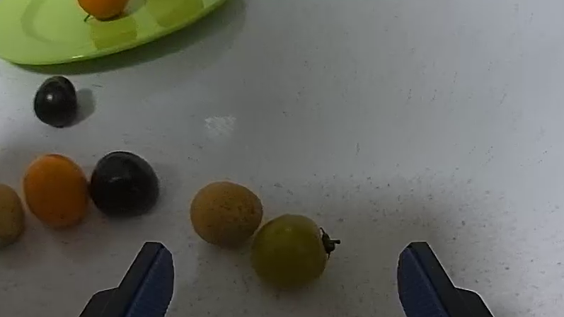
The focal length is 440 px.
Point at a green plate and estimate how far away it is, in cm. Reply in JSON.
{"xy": [37, 26], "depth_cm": 29.8}
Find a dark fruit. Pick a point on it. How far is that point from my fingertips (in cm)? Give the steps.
Where the fingertips would meet: at (288, 251), depth ≈ 12.9 cm
Dark fruit: at (123, 182), depth ≈ 17.0 cm
Ahead = object depth − fingertip depth = 17.0 − 12.9 = 4.1 cm
Right of the fingertips ≈ -6.8 cm
Down from the fingertips ≈ -1.5 cm
Distance = √(ahead² + right² + down²) = √(4.1² + (-6.8)² + (-1.5)²) = 8.1 cm
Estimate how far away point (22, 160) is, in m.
0.206
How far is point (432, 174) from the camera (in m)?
0.201
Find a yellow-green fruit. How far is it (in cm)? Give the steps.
Pixel: (226, 211)
Edge pixels: (210, 243), (239, 185)
Size in the image = √((239 − 210)² + (243 − 185)²) = 65 px
Real size ≈ 2.5 cm
Distance = focal length × real size / size in the image = 440 × 2.5 / 65 = 16.9 cm
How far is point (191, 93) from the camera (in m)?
0.244
